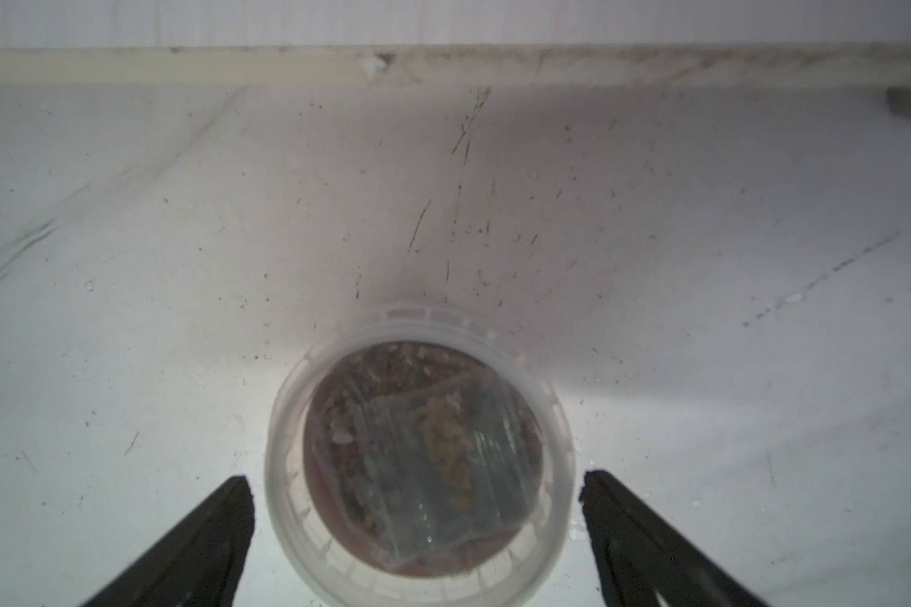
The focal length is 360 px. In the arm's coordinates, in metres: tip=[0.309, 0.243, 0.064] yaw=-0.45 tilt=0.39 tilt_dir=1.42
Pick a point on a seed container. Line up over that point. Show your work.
Seed container: pixel (418, 458)
Where the gripper would land: (417, 493)
Offset right in the image: about 0.002 m
Offset up in the image: about 0.015 m
Image right, in the arm's axes = (cos(yaw), sin(yaw)) = (cos(-0.45), sin(-0.45)) = (0.900, -0.435)
Image up, in the arm's axes = (-sin(yaw), cos(yaw)) = (0.435, 0.900)
Move = offset right * image right + offset up * image up = 0.002 * (0.900, -0.435) + 0.015 * (0.435, 0.900) = (0.008, 0.013) m
Target = tip + move = (0.309, 0.243) + (0.008, 0.013) = (0.317, 0.256) m
Distance to move = sqrt(0.008^2 + 0.013^2) = 0.015 m
Lined up before the move (within 0.02 m)? 0.015 < 0.02, so yes
